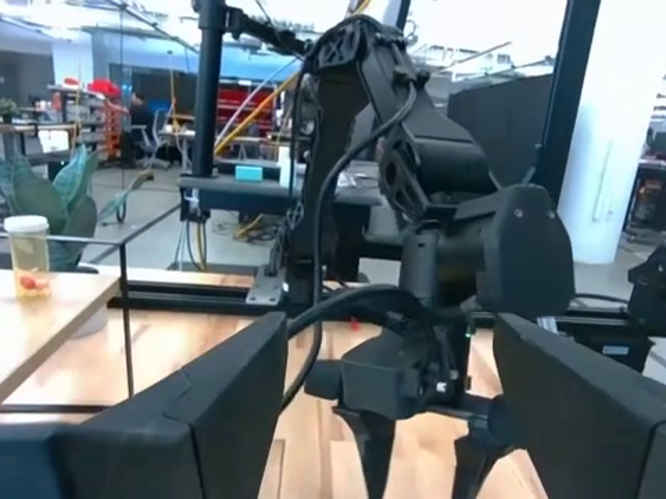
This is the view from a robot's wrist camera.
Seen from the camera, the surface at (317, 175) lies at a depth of 58.9 centimetres.
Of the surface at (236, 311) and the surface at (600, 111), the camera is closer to the surface at (236, 311).
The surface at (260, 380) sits 8.3 centimetres from the camera.
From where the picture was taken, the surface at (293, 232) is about 65.1 centimetres away.
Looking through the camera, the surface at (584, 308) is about 76.4 centimetres away.
